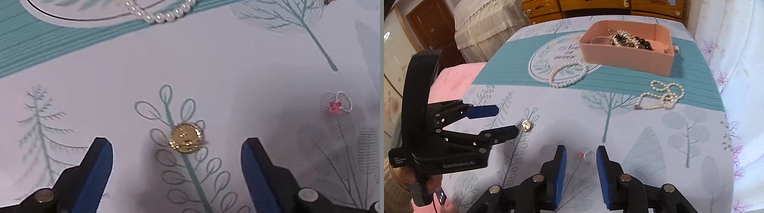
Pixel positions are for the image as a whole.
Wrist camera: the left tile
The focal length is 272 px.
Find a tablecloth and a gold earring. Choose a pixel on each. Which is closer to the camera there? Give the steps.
Tablecloth: at (273, 56), depth ≈ 19.1 cm
Gold earring: at (185, 138), depth ≈ 16.2 cm
Compare the depths: 16.2 < 19.1
Answer: gold earring
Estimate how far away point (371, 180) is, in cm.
14.6
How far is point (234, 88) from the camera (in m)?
0.18
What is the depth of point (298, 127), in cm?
16.6
